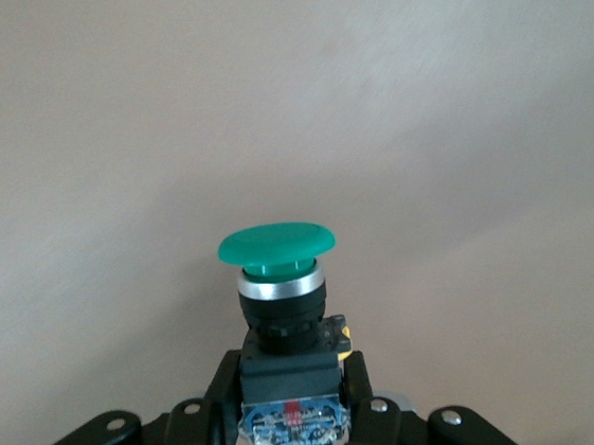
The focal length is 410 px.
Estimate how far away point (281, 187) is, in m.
0.261
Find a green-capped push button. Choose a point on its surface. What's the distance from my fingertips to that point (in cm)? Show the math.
Where the fingertips would meet: pixel (294, 371), depth ≈ 16.4 cm
Green-capped push button: pixel (277, 252), depth ≈ 13.2 cm
Ahead = object depth - fingertip depth = 13.2 - 16.4 = -3.2 cm
Right of the fingertips ≈ -0.3 cm
Down from the fingertips ≈ -5.0 cm
Total distance = √(ahead² + right² + down²) = √((-3.2)² + (-0.3)² + (-5.0)²) = 5.9 cm
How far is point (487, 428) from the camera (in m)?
0.104
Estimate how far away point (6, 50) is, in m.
0.239
